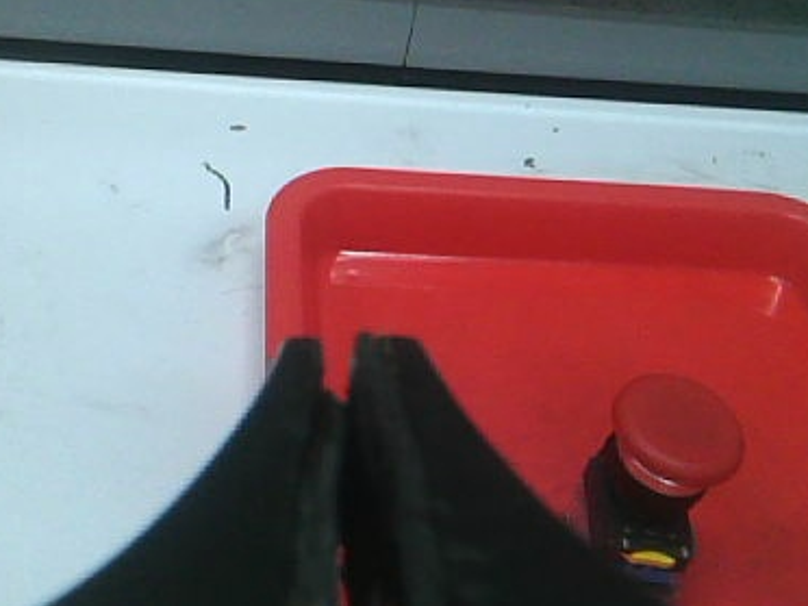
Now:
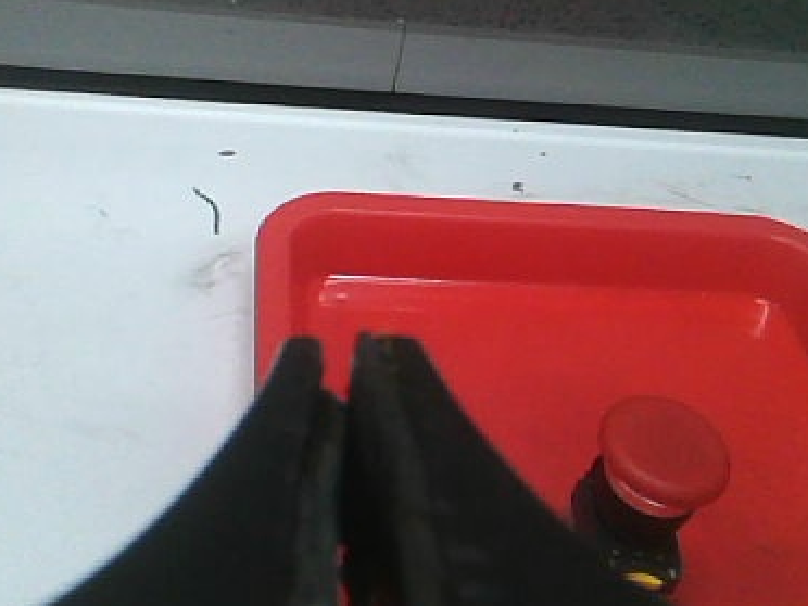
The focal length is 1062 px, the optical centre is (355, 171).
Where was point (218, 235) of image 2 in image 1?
[229, 211]
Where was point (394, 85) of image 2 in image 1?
[405, 59]
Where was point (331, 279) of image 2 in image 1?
[342, 255]
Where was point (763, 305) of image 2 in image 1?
[776, 283]
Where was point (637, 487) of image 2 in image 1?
[650, 466]
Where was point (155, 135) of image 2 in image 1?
[165, 108]
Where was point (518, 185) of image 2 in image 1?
[530, 161]
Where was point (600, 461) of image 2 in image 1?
[613, 439]
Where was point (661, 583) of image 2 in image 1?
[673, 561]
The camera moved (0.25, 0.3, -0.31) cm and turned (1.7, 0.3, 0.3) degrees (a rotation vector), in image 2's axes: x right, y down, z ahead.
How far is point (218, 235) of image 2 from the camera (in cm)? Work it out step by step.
Match in image 1: (229, 211)
Lens distortion: small
With the camera's turn undone = (229, 211) rotated by (-1.7, -0.3, -0.3) degrees = (223, 243)
Parallax in y = 243 − 235 = 8 px, too small to triangulate
Depth by eye ≈ 48.1 cm
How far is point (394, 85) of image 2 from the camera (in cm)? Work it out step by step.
Match in image 1: (405, 59)
Lens distortion: small
With the camera's turn undone = (405, 59) rotated by (-1.7, -0.3, -0.3) degrees = (399, 91)
Parallax in y = 91 − 85 = 6 px, too small to triangulate
Depth by eye ≈ 58.2 cm
